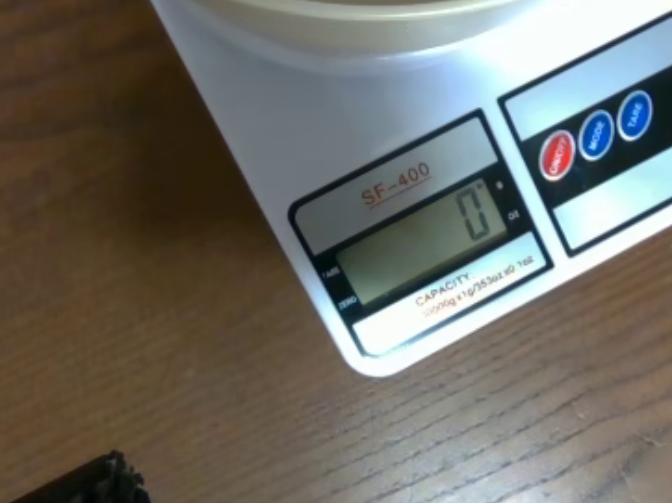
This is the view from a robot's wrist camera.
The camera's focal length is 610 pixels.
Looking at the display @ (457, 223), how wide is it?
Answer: around 19 millimeters
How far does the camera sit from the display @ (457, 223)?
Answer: around 191 millimeters
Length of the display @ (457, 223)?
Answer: around 52 millimeters
